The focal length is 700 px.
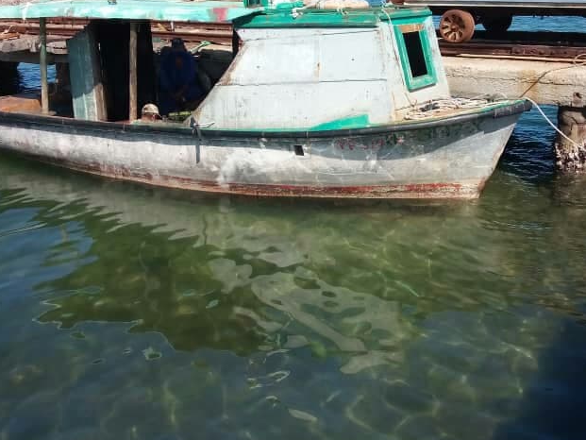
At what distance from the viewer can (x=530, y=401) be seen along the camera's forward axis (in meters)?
5.73

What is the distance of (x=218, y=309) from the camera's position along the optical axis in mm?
7383

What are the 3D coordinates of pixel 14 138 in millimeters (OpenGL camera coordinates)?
(-4816, 1418, -12035)

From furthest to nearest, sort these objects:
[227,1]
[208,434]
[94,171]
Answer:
[227,1] → [94,171] → [208,434]

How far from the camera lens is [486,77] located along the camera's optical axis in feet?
36.3

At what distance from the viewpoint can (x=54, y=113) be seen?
482 inches

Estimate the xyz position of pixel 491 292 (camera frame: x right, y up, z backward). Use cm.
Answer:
(212, -77, -752)

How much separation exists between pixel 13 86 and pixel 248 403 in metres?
15.5

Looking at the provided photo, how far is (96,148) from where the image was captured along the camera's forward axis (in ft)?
36.4

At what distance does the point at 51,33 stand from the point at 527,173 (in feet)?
42.0

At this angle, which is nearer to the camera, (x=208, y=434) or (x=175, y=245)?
(x=208, y=434)

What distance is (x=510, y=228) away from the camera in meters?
9.07

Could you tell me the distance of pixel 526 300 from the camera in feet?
24.0

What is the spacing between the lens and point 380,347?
6.60m

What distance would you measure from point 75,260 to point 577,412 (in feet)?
19.4

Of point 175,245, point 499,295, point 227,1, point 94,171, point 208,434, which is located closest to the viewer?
point 208,434

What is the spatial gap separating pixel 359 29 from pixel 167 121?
3.35 meters

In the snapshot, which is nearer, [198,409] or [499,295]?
[198,409]

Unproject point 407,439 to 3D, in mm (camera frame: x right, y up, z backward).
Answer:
(861, -1646, -5370)

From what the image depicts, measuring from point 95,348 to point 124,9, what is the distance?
536cm

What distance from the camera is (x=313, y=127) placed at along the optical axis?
9259 millimetres

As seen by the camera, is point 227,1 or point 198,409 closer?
point 198,409

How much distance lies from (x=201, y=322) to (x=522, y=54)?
7449 mm
